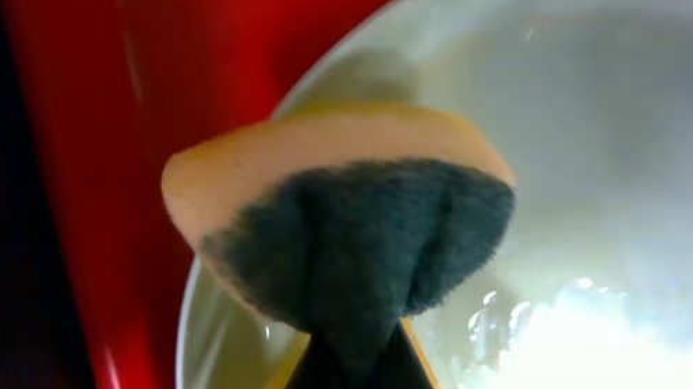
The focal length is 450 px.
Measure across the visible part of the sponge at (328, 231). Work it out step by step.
Physical size ~ 5.6 cm
Opposite edges: (249, 305), (455, 115)
Size in pixels = sqrt((455 - 249)**2 + (305 - 115)**2) = 280 px
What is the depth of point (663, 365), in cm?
12.6
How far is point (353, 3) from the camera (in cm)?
9.9
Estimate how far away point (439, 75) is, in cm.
9.9
